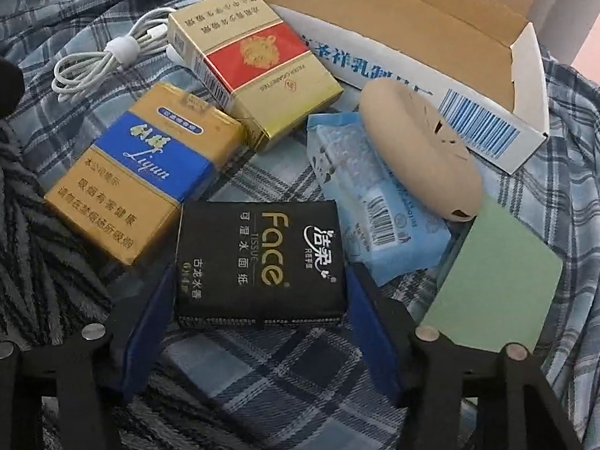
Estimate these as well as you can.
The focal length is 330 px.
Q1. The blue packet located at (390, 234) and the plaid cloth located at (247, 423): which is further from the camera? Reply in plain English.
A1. the blue packet

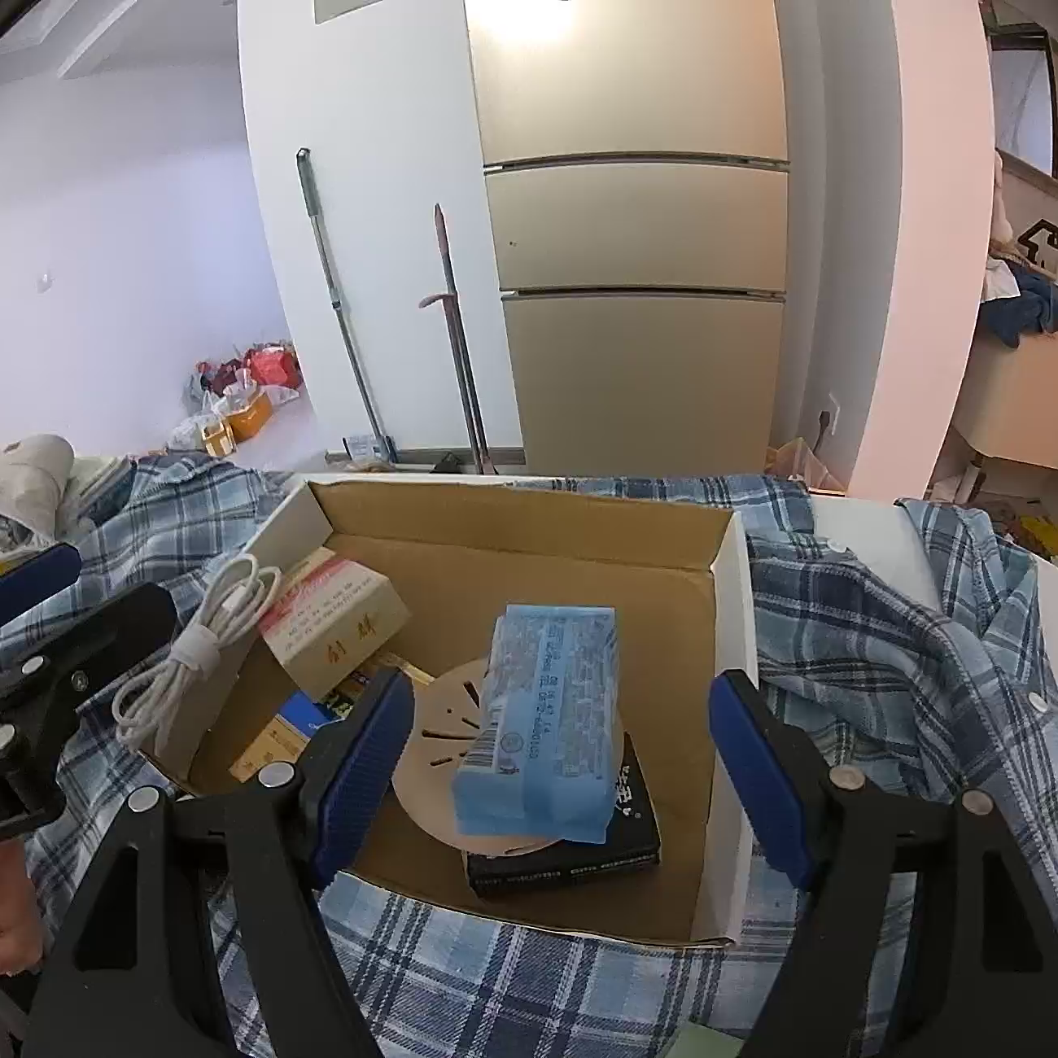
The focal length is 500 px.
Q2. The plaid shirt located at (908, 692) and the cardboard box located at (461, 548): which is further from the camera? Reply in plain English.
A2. the cardboard box

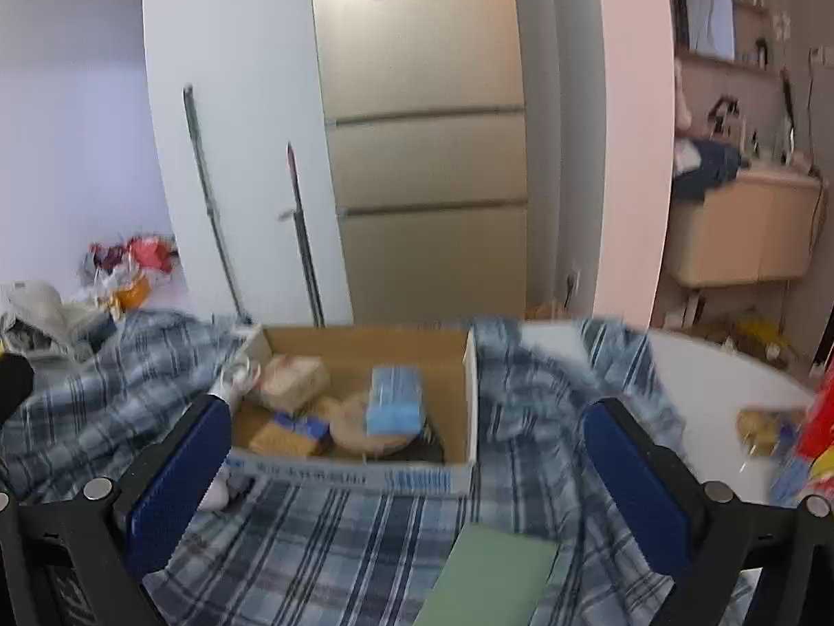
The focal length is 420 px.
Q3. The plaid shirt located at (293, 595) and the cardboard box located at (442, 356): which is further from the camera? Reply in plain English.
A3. the cardboard box

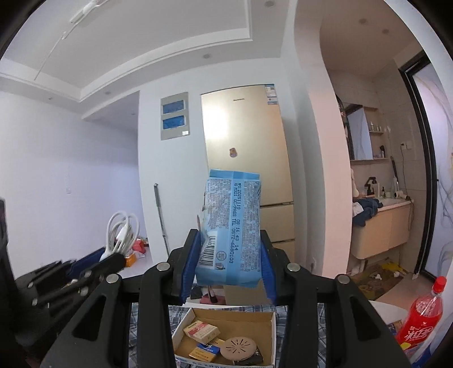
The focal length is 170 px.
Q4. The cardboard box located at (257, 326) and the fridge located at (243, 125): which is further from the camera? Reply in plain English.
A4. the fridge

